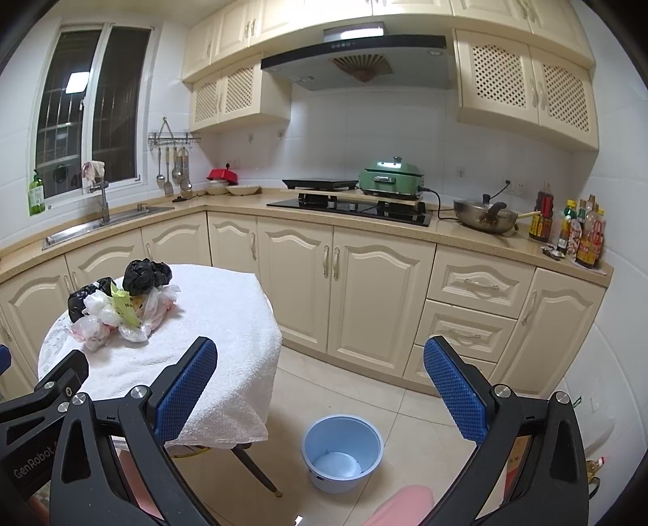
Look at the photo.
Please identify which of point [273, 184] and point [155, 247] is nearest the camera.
point [155, 247]
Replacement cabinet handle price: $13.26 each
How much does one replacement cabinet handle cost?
$13.26
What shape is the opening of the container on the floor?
Round
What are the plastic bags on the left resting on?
They are resting on a table covered with a white cloth.
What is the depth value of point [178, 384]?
76 mm
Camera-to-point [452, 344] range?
886 mm
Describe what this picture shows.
A wide-angle view of a kitchen with cream cabinets, a cooktop under a range hood, a cloth-covered table with plastic bags on it, a blue bucket on the floor, and two black grippers with blue pads in the foreground.
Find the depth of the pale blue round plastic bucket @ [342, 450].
754 mm
